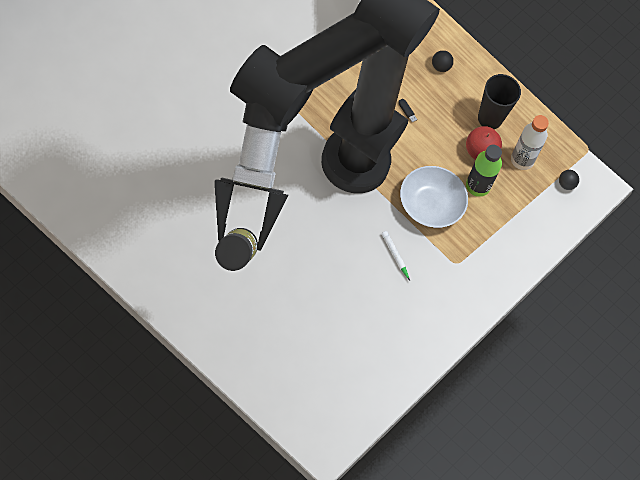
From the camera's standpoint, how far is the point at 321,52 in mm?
4264

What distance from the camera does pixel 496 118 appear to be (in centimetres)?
488.0

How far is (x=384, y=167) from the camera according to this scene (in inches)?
189.59

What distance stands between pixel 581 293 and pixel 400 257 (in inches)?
33.50

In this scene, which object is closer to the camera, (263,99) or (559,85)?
(263,99)

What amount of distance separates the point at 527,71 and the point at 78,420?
4.388ft

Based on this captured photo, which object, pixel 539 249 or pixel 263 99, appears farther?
pixel 539 249

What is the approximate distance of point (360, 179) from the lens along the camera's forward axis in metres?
4.80

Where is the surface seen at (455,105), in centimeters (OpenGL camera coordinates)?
(26.4, 26.3, -494.2)

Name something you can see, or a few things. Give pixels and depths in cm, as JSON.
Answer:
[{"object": "bowl", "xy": [434, 196], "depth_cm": 484.1}, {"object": "bottle", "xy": [236, 249], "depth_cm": 425.4}]

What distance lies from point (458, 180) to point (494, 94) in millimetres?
199

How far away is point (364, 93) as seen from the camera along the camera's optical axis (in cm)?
450.8

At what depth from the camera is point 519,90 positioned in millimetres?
4846

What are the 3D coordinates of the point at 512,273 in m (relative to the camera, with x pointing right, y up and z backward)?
(0.365, -0.064, -4.799)

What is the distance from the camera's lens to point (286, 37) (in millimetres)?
4949

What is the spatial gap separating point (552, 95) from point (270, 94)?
1549 mm

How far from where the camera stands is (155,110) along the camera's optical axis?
190.22 inches

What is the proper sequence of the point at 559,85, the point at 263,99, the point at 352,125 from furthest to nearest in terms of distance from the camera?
1. the point at 559,85
2. the point at 352,125
3. the point at 263,99
